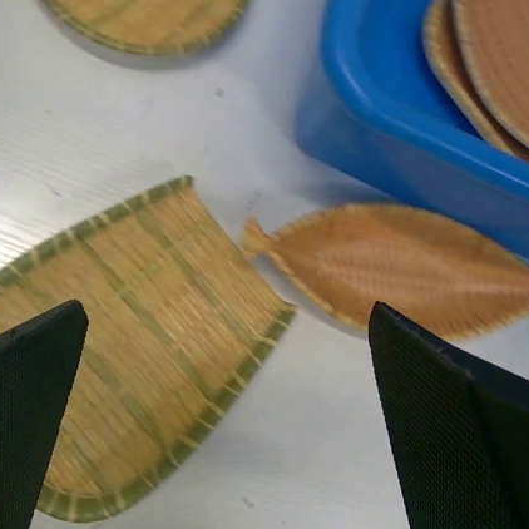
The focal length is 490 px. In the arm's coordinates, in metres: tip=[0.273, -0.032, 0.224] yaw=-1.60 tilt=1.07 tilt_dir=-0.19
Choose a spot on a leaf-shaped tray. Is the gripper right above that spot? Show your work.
Leaf-shaped tray: at (187, 320)
Going straight down, the gripper lands at: (150, 325)
Offset right in the image ≈ 0.025 m
Offset up in the image ≈ 0.004 m
Image right, in the arm's axes = (cos(yaw), sin(yaw)) = (cos(-1.60), sin(-1.60)) = (-0.029, -1.000)
Image up, in the arm's axes = (-sin(yaw), cos(yaw)) = (1.000, -0.029)
Move = offset right × image right + offset up × image up = 0.025 × (-0.029, -1.000) + 0.004 × (1.000, -0.029) = (0.003, -0.025) m
New position = tip + move = (0.273, -0.032) + (0.003, -0.025) = (0.276, -0.057) m
Distance to move = √(0.003² + (-0.025)²) = 0.025 m
Lined up (within 0.02 m)? 0.025 ≥ 0.02, so no
